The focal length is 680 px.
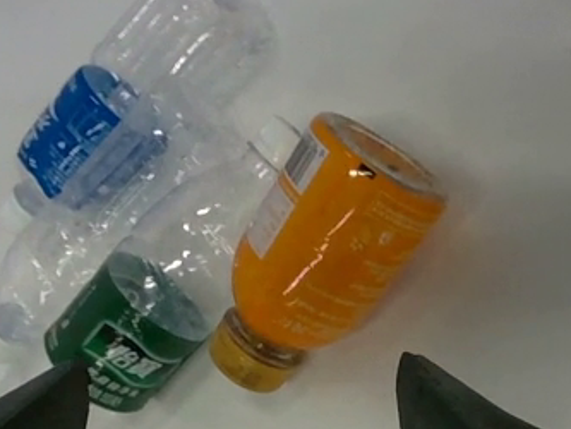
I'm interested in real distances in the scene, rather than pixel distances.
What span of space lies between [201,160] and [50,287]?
0.371 ft

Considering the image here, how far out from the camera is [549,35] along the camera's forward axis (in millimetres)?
300

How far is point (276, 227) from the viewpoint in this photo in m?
0.266

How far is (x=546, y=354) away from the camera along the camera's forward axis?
25.1cm

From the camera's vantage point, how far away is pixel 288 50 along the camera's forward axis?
1.284ft

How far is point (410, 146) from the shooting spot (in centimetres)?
32.0

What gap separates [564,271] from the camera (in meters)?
0.259

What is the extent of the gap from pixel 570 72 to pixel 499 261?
0.084 metres

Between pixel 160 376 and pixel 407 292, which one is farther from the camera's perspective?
pixel 160 376

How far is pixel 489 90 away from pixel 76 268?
24.1 cm

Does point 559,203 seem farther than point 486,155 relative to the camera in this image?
No

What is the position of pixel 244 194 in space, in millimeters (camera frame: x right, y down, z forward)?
(-20, -9, 322)

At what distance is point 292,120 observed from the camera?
1.212 ft

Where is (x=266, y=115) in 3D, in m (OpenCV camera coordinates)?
(-0.011, -0.054, 0.382)

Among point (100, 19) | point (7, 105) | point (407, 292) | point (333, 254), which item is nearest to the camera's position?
point (333, 254)

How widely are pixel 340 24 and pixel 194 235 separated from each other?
14.2 centimetres

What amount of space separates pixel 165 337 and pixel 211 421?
5.1 centimetres

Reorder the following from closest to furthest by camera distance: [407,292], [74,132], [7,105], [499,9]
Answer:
[407,292] < [499,9] < [74,132] < [7,105]

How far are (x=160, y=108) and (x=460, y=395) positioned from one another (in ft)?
1.058

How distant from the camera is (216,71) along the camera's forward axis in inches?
16.04

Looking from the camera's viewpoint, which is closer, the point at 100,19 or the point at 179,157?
the point at 179,157

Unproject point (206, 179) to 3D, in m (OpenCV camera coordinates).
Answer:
(-0.039, -0.017, 0.340)

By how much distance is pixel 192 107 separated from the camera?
16.03 inches
